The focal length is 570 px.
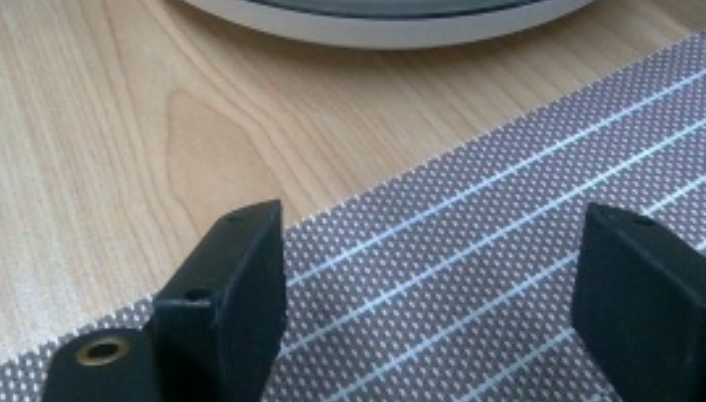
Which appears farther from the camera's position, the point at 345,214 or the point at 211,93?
the point at 211,93

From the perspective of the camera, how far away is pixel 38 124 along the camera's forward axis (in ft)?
0.48

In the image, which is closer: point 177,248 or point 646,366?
point 646,366

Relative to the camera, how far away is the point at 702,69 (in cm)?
15.5

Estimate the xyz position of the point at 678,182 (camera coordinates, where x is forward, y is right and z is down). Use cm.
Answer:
(13.3, 7.8, -0.4)

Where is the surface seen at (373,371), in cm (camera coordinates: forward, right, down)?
(10.8, 0.4, 3.3)

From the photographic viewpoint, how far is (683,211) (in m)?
0.13

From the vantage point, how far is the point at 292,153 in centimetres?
14.0

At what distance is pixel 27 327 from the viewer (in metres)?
0.12

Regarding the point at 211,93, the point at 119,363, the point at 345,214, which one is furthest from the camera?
the point at 211,93

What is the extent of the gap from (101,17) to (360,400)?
135 millimetres

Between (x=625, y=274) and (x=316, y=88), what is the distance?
98mm

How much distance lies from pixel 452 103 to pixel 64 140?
9.8 cm

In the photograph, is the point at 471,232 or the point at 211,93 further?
the point at 211,93

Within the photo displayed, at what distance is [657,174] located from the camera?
0.13 metres

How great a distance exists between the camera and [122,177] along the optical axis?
137 millimetres

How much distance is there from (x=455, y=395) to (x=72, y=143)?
0.11 m

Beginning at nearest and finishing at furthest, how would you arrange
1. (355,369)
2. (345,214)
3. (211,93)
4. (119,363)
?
(119,363) < (355,369) < (345,214) < (211,93)

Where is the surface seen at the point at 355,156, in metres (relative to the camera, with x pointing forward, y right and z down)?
(0.139, 0.001, -0.011)

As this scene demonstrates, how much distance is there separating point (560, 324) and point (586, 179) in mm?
39

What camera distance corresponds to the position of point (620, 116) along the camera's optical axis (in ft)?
0.48

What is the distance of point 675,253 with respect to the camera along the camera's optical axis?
0.07 m

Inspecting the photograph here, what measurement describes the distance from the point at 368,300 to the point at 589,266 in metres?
0.05
